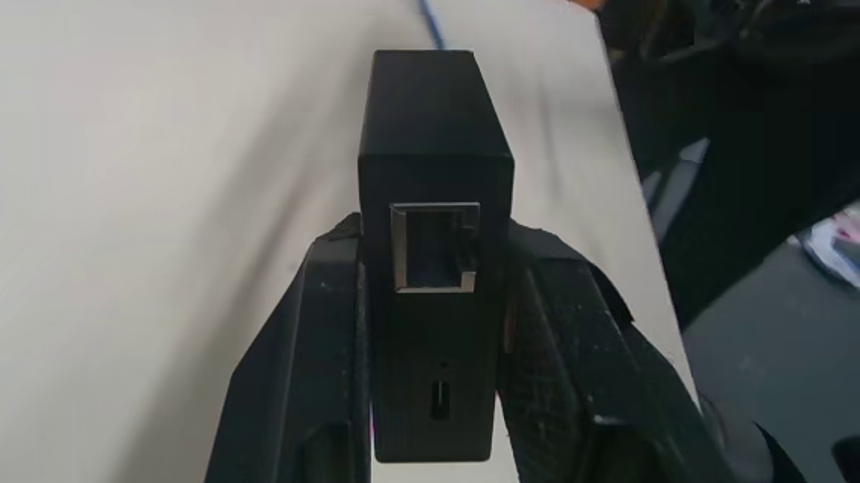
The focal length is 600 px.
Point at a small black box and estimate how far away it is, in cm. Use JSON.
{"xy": [435, 165], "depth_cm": 7.5}
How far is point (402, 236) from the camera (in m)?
0.078
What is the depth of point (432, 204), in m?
0.076
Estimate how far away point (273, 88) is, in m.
0.298
